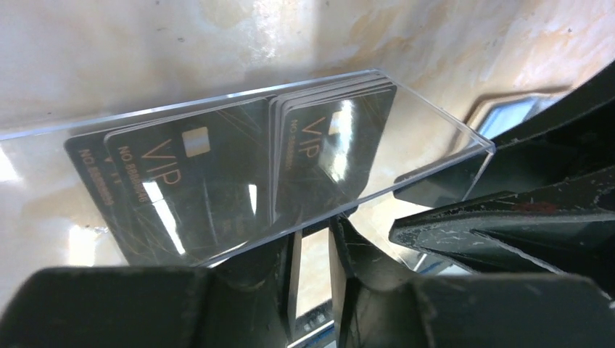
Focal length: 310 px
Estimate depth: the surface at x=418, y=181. 0.152 m.
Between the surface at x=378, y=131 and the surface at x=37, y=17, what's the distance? 0.119 m.
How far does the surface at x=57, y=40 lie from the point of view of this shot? 0.077 m.
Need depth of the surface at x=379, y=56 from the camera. 0.139 m.
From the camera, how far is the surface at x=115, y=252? 0.133 m.
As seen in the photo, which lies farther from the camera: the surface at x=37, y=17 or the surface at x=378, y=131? The surface at x=378, y=131.
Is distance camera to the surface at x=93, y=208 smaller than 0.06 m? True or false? False.
